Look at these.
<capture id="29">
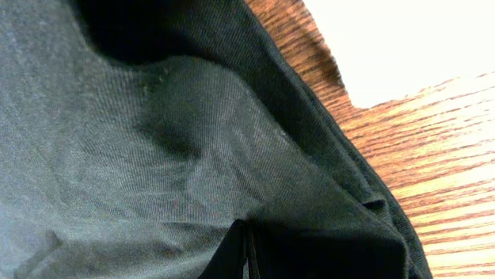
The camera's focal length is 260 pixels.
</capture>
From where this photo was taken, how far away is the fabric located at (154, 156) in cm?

8.3 centimetres.

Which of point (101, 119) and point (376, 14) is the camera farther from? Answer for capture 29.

Point (101, 119) lies farther out.

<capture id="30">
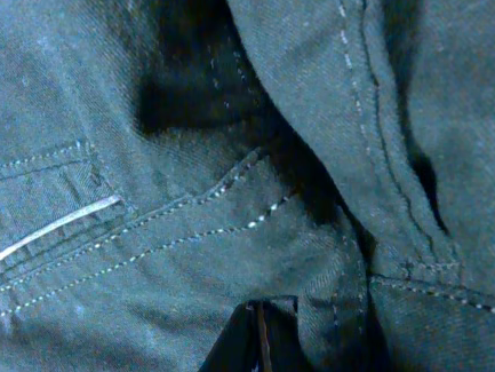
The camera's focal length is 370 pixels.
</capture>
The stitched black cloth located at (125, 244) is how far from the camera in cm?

Roughly 11.2 centimetres from the viewpoint.

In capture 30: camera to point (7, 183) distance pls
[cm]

Its depth is about 13.2 centimetres.

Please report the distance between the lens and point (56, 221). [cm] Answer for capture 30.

Its depth is about 12.5 centimetres.

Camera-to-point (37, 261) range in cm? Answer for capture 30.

Roughly 13.3 centimetres from the viewpoint.

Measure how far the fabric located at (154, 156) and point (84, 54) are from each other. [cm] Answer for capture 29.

Best guess: 3.5 centimetres.

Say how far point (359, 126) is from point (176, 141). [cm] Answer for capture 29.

Just about 5.2 centimetres.

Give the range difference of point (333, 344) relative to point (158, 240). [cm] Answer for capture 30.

Close to -2.8 centimetres.

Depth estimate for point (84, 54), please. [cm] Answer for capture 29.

7.0 centimetres.

